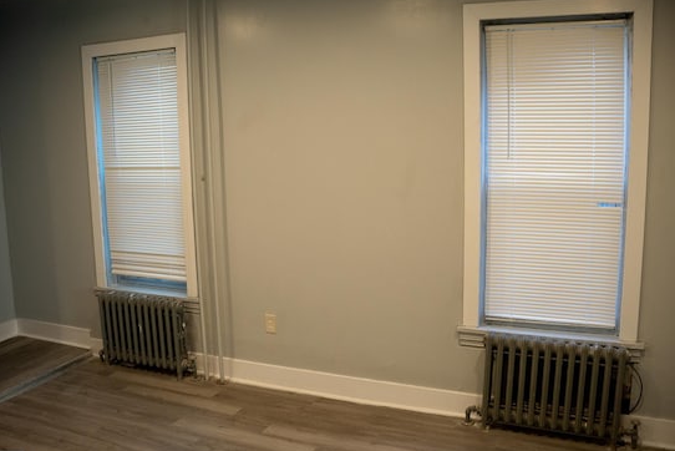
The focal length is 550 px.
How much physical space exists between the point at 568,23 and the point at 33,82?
3722 millimetres

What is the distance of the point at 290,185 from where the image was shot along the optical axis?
3405mm

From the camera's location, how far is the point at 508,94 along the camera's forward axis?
2927mm

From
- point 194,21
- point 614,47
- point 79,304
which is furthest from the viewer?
point 79,304

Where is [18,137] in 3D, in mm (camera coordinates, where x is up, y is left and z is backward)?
(682, 2479, -4286)

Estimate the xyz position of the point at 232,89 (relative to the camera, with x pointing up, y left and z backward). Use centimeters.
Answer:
(86, 66, -346)

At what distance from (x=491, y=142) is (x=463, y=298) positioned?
2.85 feet

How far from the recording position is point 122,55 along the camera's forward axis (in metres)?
3.79

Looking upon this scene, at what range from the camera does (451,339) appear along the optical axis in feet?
10.3

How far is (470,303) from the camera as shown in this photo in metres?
3.08

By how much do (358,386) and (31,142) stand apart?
121 inches

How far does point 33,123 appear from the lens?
166 inches

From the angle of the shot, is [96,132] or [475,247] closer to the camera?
[475,247]

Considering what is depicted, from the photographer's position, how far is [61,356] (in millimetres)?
4103

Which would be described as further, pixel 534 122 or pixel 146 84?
pixel 146 84

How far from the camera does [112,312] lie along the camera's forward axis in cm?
396

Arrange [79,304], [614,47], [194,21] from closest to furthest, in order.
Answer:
1. [614,47]
2. [194,21]
3. [79,304]

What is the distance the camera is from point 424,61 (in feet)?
9.84

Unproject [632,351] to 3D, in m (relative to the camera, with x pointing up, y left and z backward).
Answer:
(-0.64, -1.49, -2.83)

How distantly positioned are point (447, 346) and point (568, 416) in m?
0.70

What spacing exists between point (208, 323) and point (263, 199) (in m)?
0.95

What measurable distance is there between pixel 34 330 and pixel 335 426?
2850 mm
